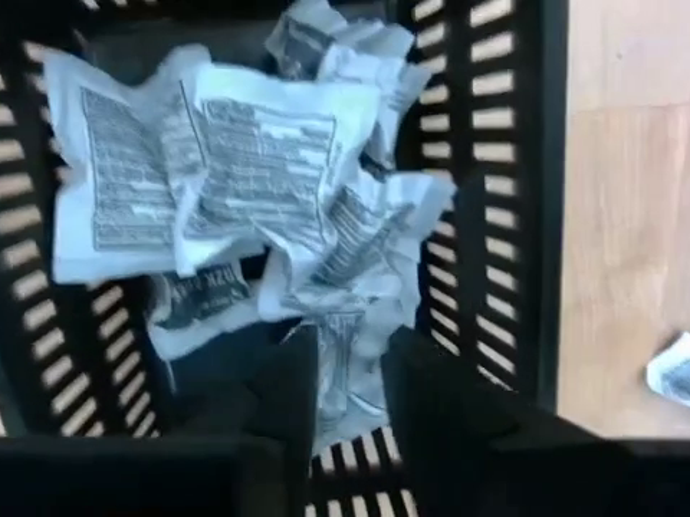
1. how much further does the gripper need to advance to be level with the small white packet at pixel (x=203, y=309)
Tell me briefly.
Roughly 18 millimeters.
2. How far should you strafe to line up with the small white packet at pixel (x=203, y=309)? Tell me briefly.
For the small white packet at pixel (x=203, y=309): 37 millimeters left.
